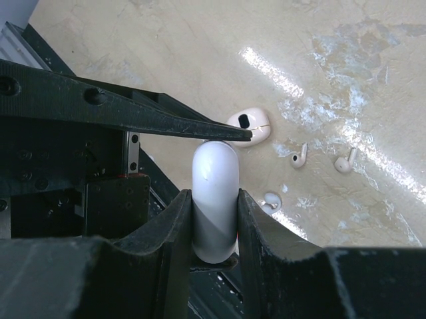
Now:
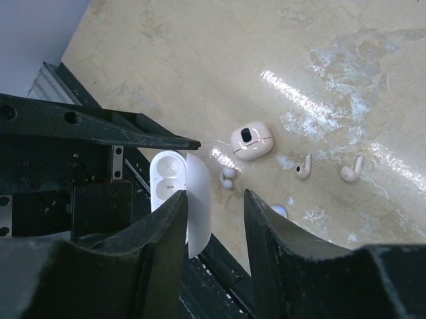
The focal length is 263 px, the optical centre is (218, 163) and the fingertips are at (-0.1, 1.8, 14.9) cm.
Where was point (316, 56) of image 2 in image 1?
[318, 44]
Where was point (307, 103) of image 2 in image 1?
[306, 92]
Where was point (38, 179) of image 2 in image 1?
[45, 175]
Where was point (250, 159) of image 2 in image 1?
[246, 146]
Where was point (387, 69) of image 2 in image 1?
[386, 63]
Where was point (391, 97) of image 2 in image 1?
[388, 91]
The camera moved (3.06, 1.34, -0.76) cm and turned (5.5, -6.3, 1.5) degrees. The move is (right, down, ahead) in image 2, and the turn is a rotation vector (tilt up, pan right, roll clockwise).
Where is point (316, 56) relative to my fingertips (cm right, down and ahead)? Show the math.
In image 1: (318, 44)
Lens distortion: small
Corrected for the turn = (318, 44) rotated by (-5.5, 6.3, -1.5) degrees = (345, 65)
Parallax in x = 345 - 316 = 29 px
Pixels from centre = 345 - 218 = 127 px
Depth = (focal length · move right - pixels from centre · move ahead) / parallax = (263 · 3.06 - 127 · (-0.76)) / 29 = (804.78 - (-96.52)) / 29 = 901.3 / 29 = 31.1 cm
Right of the camera ≈ 11.7 cm
Down from the camera ≈ -12.8 cm
From the fingertips = (right, down, depth) - fingertips = (11.7, -12.8, 31.1) - (-0.1, 1.8, 14.9) = (11.8, -14.6, 16.2) cm
Would the fingertips close on that exact spot? no
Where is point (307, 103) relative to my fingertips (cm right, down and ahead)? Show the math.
In image 1: (306, 92)
Lens distortion: small
Corrected for the turn = (306, 92) rotated by (-5.5, 6.3, -1.5) degrees = (336, 113)
Parallax in x = 336 - 307 = 29 px
Pixels from centre = 336 - 218 = 118 px
Depth = (focal length · move right - pixels from centre · move ahead) / parallax = (263 · 3.06 - 118 · (-0.76)) / 29 = (804.78 - (-89.68)) / 29 = 894.46 / 29 = 30.8 cm
Right of the camera ≈ 10.6 cm
Down from the camera ≈ -7.1 cm
From the fingertips = (right, down, depth) - fingertips = (10.6, -7.1, 30.8) - (-0.1, 1.8, 14.9) = (10.7, -8.9, 15.9) cm
Would the fingertips close on that exact spot? no
